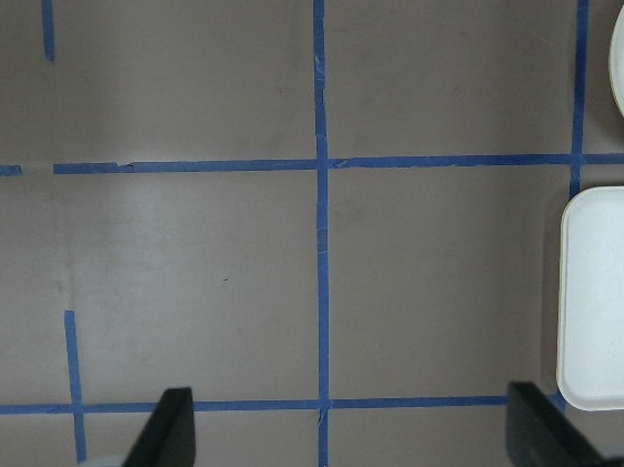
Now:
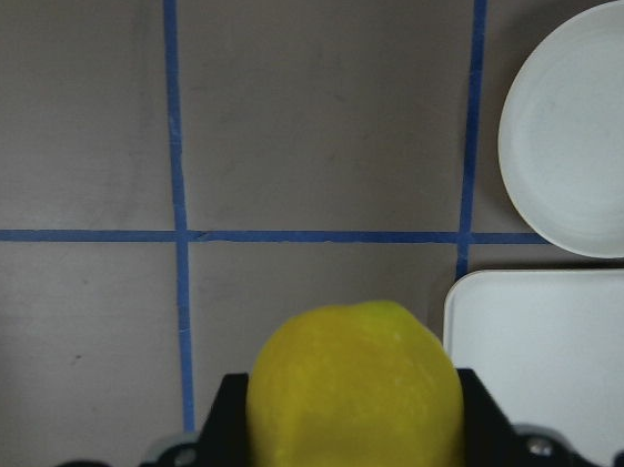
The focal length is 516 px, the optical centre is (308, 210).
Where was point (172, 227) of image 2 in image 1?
[314, 156]
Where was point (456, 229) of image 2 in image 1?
[569, 151]
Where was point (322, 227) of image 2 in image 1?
[448, 153]
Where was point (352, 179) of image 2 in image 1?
[475, 107]
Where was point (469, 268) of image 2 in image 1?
[581, 187]
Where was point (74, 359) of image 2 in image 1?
[223, 282]
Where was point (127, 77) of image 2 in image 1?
[278, 21]
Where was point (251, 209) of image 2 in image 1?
[384, 137]
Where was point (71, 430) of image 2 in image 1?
[217, 351]
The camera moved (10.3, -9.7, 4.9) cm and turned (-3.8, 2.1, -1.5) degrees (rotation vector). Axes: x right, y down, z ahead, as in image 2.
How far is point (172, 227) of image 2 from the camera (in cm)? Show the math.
Match in image 1: (314, 156)
Lens distortion: small
Corrected for the turn = (314, 156) rotated by (3.8, -2.1, 1.5) degrees = (297, 121)
Disparity in x = 297 - 172 = 125 px
Pixels from centre = 297 - 308 = -11 px
Depth = (focal length * move right - pixels from centre * move ahead) / disparity = (516 * 10.3 - (-11) * 4.9) / 125 = (5314.8 - (-53.9)) / 125 = 5368.7 / 125 = 42.9 cm
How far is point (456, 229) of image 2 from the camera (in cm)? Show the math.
Match in image 1: (569, 151)
Lens distortion: small
Corrected for the turn = (569, 151) rotated by (3.8, -2.1, 1.5) degrees = (550, 124)
Disparity in y = 124 - 229 = -105 px
Pixels from centre = 124 - 210 = -86 px
Depth = (focal length * move down - pixels from centre * move ahead) / disparity = (516 * (-9.7) - (-86) * 4.9) / (-105) = (-5005.2 - (-421.4)) / (-105) = -4583.8 / (-105) = 43.7 cm
